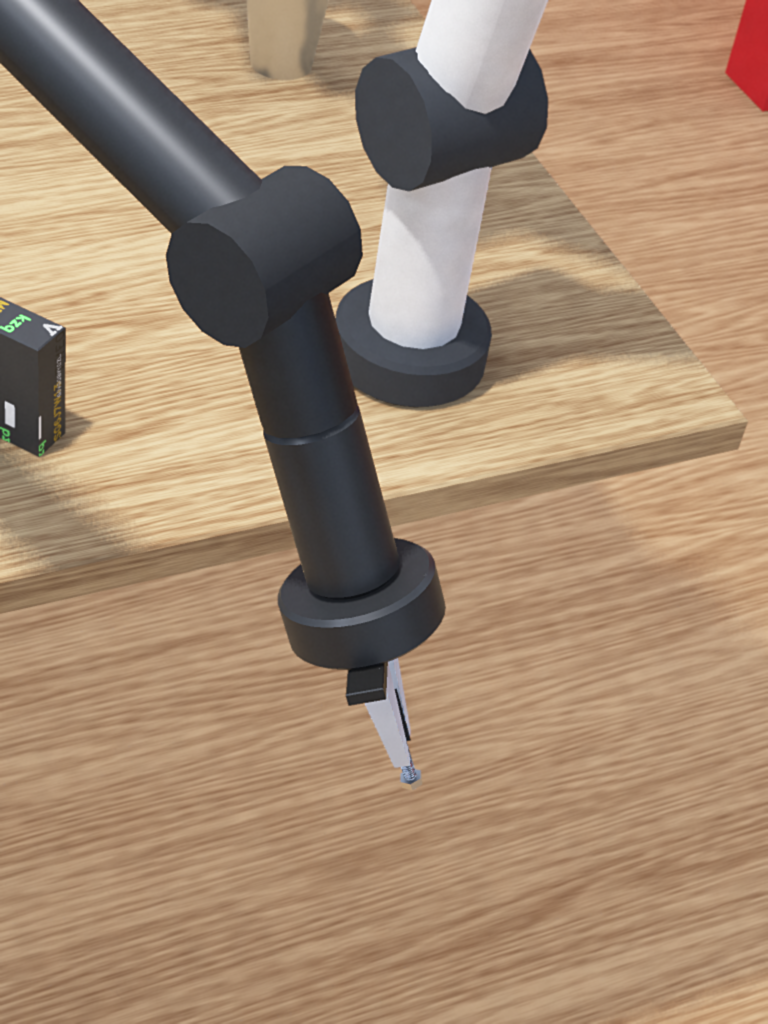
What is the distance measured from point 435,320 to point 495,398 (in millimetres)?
75

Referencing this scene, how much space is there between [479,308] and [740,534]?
3.967 ft

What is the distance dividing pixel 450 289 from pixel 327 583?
43.4 centimetres

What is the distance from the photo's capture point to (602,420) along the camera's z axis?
3.961 ft

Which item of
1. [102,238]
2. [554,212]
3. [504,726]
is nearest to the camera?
[102,238]

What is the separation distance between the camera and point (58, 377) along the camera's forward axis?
1094mm

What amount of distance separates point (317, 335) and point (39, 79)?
0.147m

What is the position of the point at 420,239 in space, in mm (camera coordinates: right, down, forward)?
(22, -167, 1122)

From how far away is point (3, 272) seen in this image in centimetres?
124.0

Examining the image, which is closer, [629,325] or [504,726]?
[629,325]

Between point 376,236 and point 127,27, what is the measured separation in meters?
0.324

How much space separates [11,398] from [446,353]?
27.9 cm

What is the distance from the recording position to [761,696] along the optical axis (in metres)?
2.156

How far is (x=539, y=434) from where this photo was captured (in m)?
1.190

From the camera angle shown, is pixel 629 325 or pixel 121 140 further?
pixel 629 325

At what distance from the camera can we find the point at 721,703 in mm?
2141

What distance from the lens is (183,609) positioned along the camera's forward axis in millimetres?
2141

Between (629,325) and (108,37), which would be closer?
(108,37)

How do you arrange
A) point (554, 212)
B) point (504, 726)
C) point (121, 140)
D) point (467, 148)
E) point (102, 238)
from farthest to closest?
1. point (504, 726)
2. point (554, 212)
3. point (102, 238)
4. point (467, 148)
5. point (121, 140)

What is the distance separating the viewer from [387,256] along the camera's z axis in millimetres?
1148

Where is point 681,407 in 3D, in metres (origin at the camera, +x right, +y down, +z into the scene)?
(0.200, -0.070, 1.227)

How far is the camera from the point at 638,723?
2.103 metres

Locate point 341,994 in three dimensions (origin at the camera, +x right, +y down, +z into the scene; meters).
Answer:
(-0.042, 0.476, 1.806)
